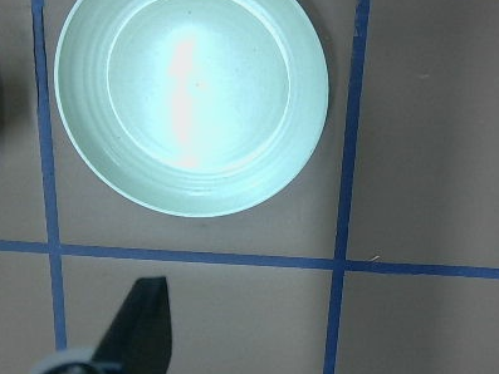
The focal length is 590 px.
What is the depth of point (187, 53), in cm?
42.9
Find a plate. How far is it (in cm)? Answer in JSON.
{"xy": [194, 80], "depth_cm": 43.5}
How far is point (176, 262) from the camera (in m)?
0.490
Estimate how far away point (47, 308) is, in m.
0.504
